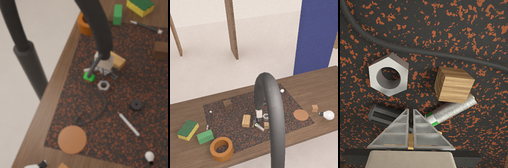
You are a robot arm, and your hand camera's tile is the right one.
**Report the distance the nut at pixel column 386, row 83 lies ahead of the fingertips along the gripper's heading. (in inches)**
I'd say 0.2 in.

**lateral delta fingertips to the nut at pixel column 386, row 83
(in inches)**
It comes to 1.1 in left.

